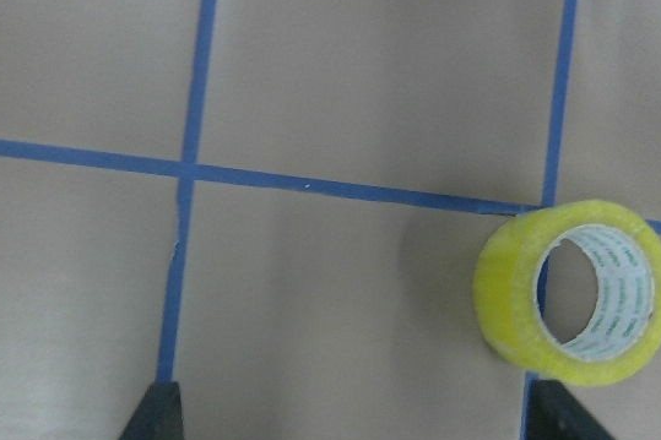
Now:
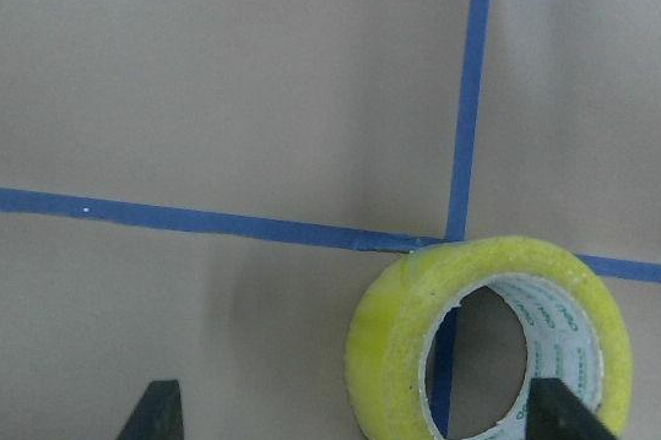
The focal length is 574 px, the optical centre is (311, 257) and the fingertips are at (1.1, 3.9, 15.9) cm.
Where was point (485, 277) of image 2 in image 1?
[575, 227]
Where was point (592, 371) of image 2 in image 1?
[647, 292]
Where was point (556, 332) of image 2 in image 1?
[620, 269]
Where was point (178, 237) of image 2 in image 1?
[364, 204]
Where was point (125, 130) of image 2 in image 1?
[331, 130]
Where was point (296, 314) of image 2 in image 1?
[440, 258]
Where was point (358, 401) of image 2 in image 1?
[484, 315]
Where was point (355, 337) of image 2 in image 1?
[480, 273]
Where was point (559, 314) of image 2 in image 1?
[624, 255]
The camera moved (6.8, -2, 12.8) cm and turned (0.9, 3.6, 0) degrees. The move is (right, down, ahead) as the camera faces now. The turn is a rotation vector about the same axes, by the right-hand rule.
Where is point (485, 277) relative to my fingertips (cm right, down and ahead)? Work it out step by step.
In image 1: (575, 227)
Lens distortion: small
With the camera's turn undone = (575, 227) rotated by (-0.9, -3.6, 0) degrees = (532, 237)
Shift in x = 532 - 485 = 47 px
Pixels from centre = 532 - 311 = 221 px
Depth = (focal length * move right - pixels from centre * move ahead) / shift = (574 * 6.8 - 221 * 12.8) / 47 = (3903.2 - 2828.8) / 47 = 1074.4 / 47 = 22.9 cm
Right of the camera = (x - centre x) * depth / focal length = (485 - 311) * 22.9 / 574 = 6.9 cm
Down from the camera = (y - centre y) * depth / focal length = (277 - 257) * 22.9 / 574 = 0.8 cm
From the fingertips = (right, down, depth) - fingertips = (6.9, 0.8, 22.9) - (1.1, 3.9, 15.9) = (5.8, -3.1, 7.0) cm
Between the fingers? no
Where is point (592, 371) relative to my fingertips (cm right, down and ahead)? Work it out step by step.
In image 1: (647, 292)
Lens distortion: small
With the camera's turn undone = (647, 292) rotated by (-0.9, -3.6, 0) degrees = (601, 300)
Shift in y = 300 - 371 = -71 px
Pixels from centre = 300 - 257 = 43 px
Depth = (focal length * move down - pixels from centre * move ahead) / shift = (574 * (-2) - 43 * 12.8) / (-71) = (-1148 - 550.4) / (-71) = -1698.4 / (-71) = 23.9 cm
Right of the camera = (x - centre x) * depth / focal length = (592 - 311) * 23.9 / 574 = 11.7 cm
Down from the camera = (y - centre y) * depth / focal length = (371 - 257) * 23.9 / 574 = 4.7 cm
From the fingertips = (right, down, depth) - fingertips = (11.7, 4.7, 23.9) - (1.1, 3.9, 15.9) = (10.6, 0.8, 8.0) cm
Between the fingers? no
